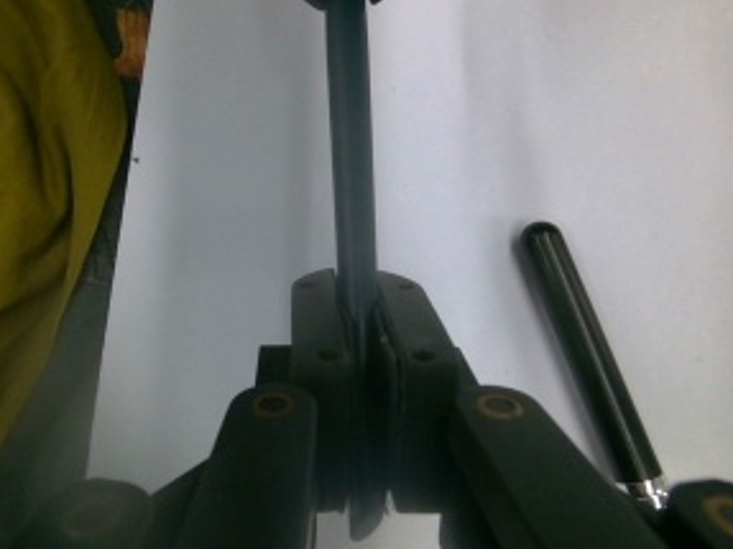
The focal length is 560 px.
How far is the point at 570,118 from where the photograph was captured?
17.7cm

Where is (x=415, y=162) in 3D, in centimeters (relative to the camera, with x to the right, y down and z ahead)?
(1.5, -3.5, 17.8)

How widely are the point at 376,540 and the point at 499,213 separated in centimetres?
10.5

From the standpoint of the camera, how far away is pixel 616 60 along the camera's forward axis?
7.05 inches

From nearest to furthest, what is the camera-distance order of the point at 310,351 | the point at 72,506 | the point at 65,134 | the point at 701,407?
1. the point at 72,506
2. the point at 310,351
3. the point at 701,407
4. the point at 65,134

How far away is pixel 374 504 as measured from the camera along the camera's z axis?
0.307 ft

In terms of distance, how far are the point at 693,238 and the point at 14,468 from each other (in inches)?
11.30

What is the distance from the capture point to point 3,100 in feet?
0.77

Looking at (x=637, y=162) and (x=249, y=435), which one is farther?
(x=637, y=162)

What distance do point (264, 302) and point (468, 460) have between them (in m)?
0.12

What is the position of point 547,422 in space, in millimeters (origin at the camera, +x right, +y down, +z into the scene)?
(22, 18, 71)

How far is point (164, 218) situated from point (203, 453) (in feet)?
0.25

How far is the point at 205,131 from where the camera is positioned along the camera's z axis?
0.18 meters

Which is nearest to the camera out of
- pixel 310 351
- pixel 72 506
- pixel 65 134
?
pixel 72 506

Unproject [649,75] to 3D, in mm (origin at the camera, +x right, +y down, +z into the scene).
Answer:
(85, -60, 178)

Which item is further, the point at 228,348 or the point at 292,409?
the point at 228,348

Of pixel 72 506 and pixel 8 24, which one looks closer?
pixel 72 506

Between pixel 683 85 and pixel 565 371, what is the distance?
9.3 centimetres

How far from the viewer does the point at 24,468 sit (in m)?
0.24

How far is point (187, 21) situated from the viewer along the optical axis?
0.19 m

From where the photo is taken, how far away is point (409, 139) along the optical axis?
17.9cm

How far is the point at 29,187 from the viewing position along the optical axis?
0.23 metres

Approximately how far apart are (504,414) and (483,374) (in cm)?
9.9
